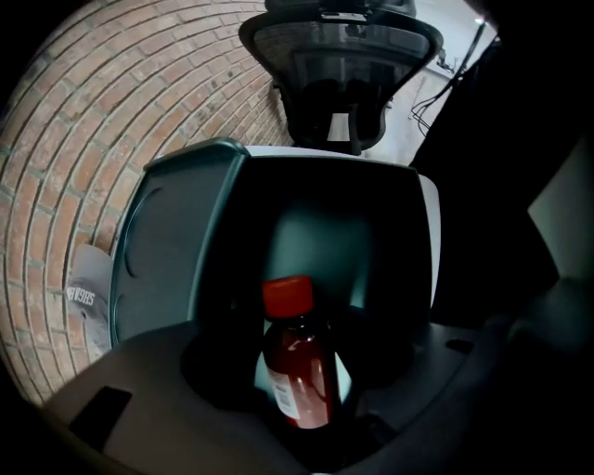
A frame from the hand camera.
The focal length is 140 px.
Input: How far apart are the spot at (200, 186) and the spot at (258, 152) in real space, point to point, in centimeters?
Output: 13 centimeters.
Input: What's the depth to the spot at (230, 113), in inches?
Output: 17 inches.
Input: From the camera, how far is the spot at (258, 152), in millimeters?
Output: 178 millimeters.
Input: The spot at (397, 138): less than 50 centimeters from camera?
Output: No.
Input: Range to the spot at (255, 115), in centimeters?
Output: 57 centimeters.
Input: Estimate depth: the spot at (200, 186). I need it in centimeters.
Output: 8 centimeters.
